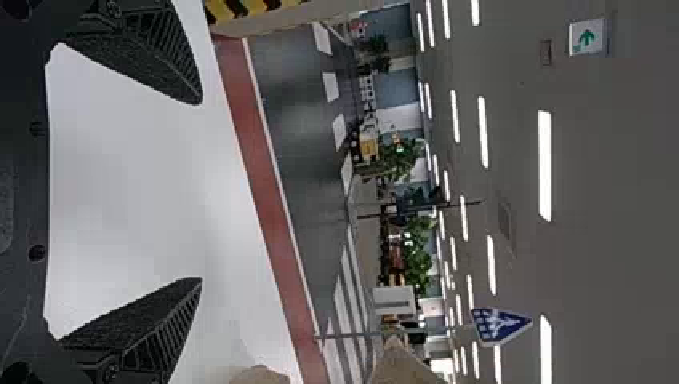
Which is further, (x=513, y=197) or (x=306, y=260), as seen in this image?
(x=513, y=197)

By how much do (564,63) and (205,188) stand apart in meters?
3.759

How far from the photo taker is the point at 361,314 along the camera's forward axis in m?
6.441

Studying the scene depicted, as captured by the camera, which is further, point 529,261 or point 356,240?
point 356,240

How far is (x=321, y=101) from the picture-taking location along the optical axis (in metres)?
5.786

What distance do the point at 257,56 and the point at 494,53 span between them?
144.04 inches

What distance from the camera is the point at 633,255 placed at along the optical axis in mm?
2601

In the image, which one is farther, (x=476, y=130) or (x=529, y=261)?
(x=476, y=130)

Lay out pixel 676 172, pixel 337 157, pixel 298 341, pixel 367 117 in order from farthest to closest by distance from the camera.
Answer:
pixel 367 117 → pixel 337 157 → pixel 298 341 → pixel 676 172

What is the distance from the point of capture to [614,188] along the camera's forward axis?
271.3 centimetres

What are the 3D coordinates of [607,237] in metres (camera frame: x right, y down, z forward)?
(2.268, 0.399, 2.906)

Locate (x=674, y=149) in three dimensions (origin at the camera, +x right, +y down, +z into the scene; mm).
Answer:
(2045, -250, 2098)

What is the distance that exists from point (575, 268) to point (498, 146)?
2479mm

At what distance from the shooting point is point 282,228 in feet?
10.224

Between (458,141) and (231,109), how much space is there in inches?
277.96

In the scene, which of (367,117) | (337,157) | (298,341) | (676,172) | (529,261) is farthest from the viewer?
(367,117)

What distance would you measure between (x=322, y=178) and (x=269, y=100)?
78.50 inches

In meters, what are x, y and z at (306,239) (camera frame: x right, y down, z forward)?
(-0.363, 0.536, 3.824)

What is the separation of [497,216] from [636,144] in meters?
3.797

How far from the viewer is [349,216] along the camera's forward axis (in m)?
6.862

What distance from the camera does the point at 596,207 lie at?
9.833 ft

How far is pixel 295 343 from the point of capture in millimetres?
2964

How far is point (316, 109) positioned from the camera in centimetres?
531.7
